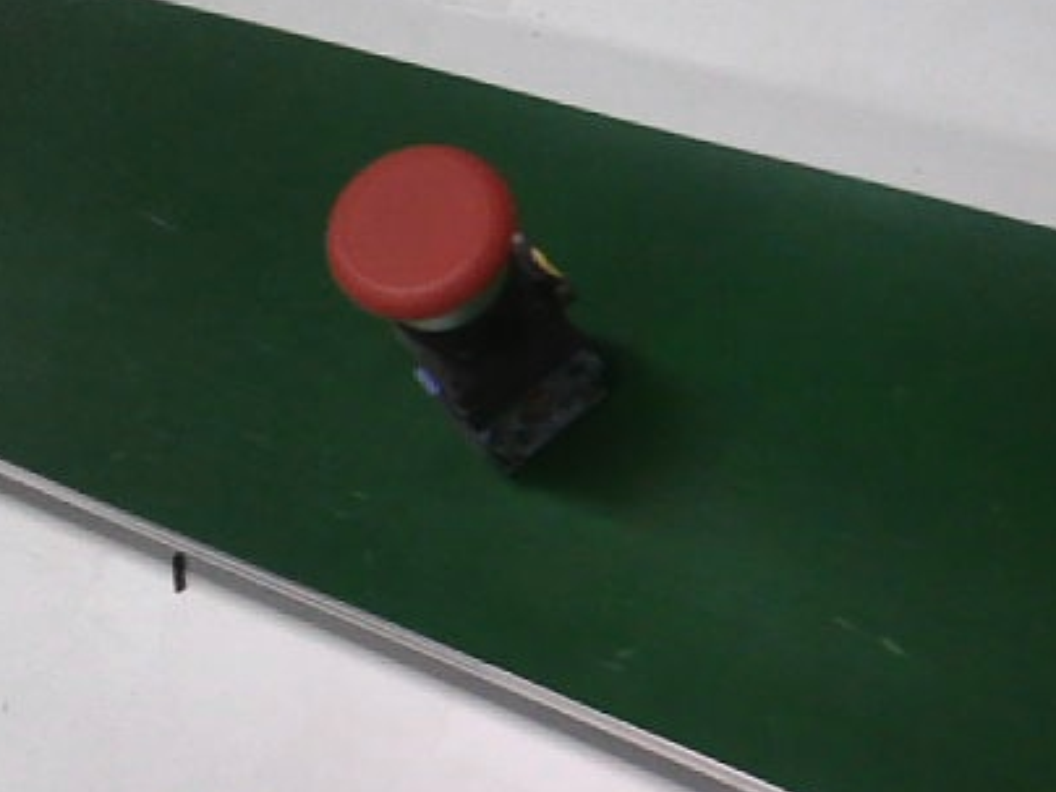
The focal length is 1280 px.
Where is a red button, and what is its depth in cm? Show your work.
Pixel: (424, 223)
Opposite edges: (328, 233), (513, 233)
Span in pixels = 513 - 328 = 185 px
Real span ≈ 3.5 cm
Distance = focal length * real span / span in pixels = 1280 * 3.5 / 185 = 24.2 cm
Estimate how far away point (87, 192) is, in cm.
36.6
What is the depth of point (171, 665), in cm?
38.5
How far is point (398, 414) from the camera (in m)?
0.320
